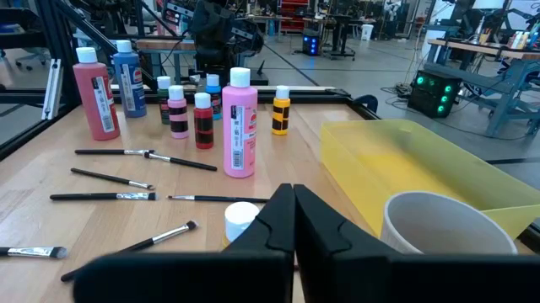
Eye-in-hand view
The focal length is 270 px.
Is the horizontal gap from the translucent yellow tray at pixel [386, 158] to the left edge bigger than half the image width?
yes

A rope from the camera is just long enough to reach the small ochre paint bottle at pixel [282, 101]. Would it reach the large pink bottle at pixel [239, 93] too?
yes

